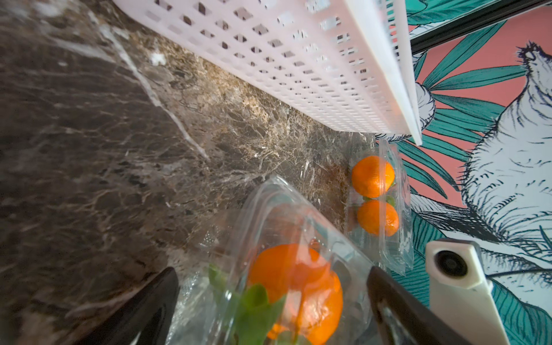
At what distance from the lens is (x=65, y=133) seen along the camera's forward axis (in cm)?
8.0

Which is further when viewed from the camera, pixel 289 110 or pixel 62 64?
pixel 289 110

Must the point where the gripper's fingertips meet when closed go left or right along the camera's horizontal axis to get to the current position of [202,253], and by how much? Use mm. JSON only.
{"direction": "left", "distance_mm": 42}

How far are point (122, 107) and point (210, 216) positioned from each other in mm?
74

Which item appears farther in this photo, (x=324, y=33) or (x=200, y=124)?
(x=200, y=124)

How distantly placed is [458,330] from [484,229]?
444 mm

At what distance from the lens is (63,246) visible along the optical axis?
0.076 meters

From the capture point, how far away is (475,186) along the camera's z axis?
0.455m

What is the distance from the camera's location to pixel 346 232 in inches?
11.75

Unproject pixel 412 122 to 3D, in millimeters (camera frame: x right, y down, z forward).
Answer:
(107, -32, 147)

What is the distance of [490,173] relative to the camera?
0.440 m

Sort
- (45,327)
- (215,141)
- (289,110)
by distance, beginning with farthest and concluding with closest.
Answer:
1. (289,110)
2. (215,141)
3. (45,327)

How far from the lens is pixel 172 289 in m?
0.090

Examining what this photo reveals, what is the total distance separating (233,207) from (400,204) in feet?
0.951

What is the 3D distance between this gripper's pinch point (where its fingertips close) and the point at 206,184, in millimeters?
66

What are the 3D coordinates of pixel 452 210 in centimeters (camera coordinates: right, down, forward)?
(45.3, 9.9, 48.0)

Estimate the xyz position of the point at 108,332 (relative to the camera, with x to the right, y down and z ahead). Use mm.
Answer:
(-50, 48, 60)

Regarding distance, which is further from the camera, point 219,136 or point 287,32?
point 219,136

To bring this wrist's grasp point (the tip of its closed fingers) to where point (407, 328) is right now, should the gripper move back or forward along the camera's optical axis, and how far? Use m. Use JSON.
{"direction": "back", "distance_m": 0.025}

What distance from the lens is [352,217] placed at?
31.8 cm

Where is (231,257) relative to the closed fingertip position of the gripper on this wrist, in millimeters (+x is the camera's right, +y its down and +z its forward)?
(-28, 8, 40)

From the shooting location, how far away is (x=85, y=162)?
0.274 feet

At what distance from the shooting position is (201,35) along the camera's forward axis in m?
0.100

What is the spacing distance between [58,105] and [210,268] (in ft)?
0.348

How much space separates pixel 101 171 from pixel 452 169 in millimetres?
660

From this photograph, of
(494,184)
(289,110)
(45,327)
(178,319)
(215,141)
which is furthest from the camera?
(494,184)

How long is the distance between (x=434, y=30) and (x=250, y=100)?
595 mm
